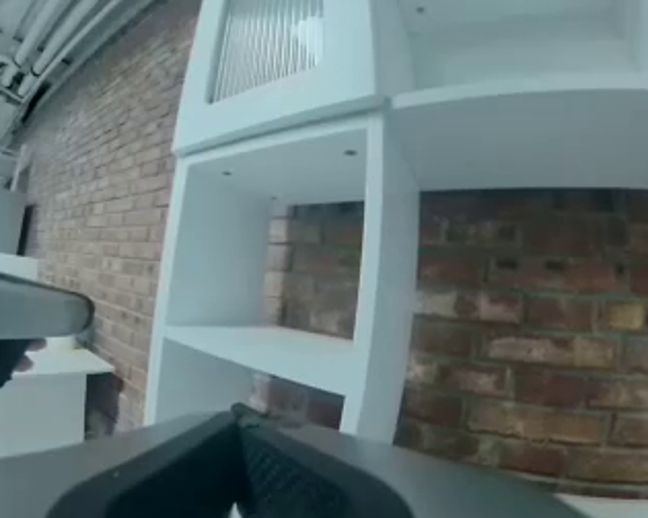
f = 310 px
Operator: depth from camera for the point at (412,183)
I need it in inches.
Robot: 17.1
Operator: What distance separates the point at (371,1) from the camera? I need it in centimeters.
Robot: 29.5
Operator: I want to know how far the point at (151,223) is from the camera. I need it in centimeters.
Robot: 92.3
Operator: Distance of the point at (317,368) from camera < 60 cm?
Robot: Yes.
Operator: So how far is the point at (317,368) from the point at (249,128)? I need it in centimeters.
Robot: 27.4
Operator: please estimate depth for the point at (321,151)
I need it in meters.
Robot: 0.352
